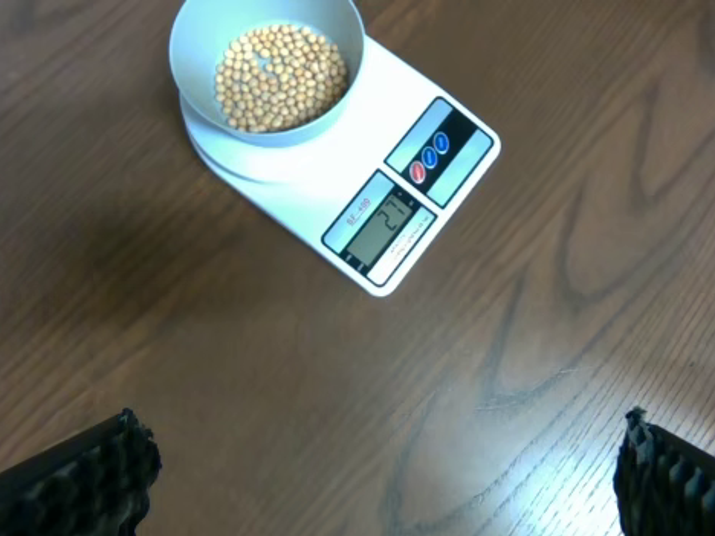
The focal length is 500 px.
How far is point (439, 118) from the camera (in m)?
0.368
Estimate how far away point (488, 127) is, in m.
0.391
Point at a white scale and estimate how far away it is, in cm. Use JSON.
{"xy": [364, 190], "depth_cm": 35.4}
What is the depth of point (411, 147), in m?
0.363
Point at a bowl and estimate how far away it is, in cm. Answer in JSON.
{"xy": [194, 38], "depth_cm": 31.6}
